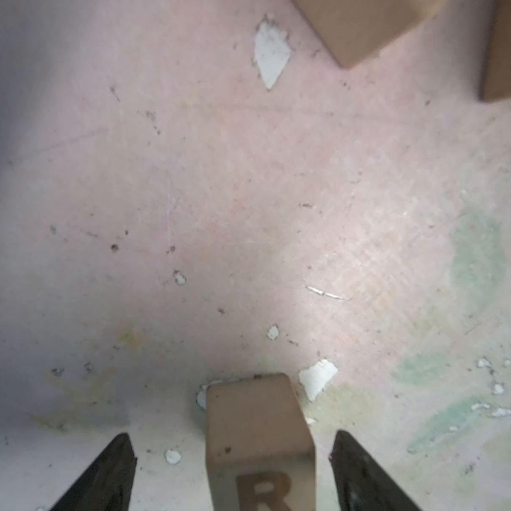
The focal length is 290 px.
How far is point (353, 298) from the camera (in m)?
0.091
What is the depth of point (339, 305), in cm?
9.1
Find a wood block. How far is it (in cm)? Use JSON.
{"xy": [259, 439], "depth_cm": 7.8}
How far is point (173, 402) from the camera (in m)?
0.099
